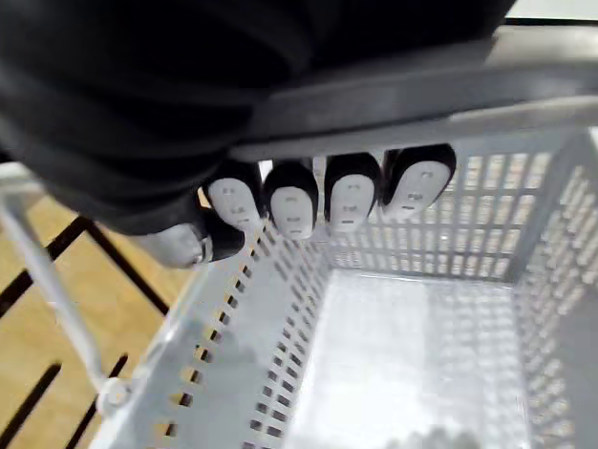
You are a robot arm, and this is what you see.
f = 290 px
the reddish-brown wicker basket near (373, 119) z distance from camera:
Can't see any reddish-brown wicker basket.
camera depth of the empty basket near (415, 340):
12.0 inches.
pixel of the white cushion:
Not visible.
